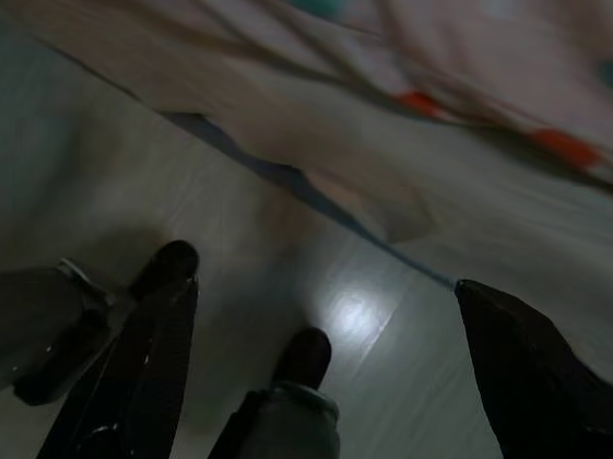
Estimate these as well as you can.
What is the depth value of pixel column 329, row 0?
A. 252 millimetres
B. 121 millimetres
C. 174 millimetres
C.
please estimate depth for pixel column 479, row 7
A. 97 millimetres
B. 156 millimetres
B.
Which one is less deep in the scene, pixel column 604, row 407 or pixel column 412, row 172?
A. pixel column 412, row 172
B. pixel column 604, row 407
B.
Tell me how far into the scene pixel column 419, row 180 sits, measured from the camera.
A. 1056 millimetres
B. 267 millimetres
C. 531 millimetres
B.
Pixel column 169, row 324 — depth?
A. 86 millimetres
B. 23 millimetres
C. 36 millimetres
D. 56 millimetres
A.
Depth to pixel column 468, row 136, please.
A. 110 millimetres
B. 157 millimetres
C. 225 millimetres
C.
distance pixel column 329, row 0 and pixel column 479, row 7
A. 112 millimetres
B. 56 millimetres
B.
